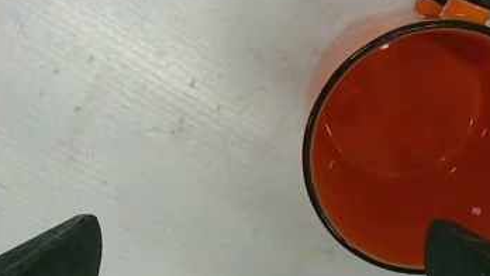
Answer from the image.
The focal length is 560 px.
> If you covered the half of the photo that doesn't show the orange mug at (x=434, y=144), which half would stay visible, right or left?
right
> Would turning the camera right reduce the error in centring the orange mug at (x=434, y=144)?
yes
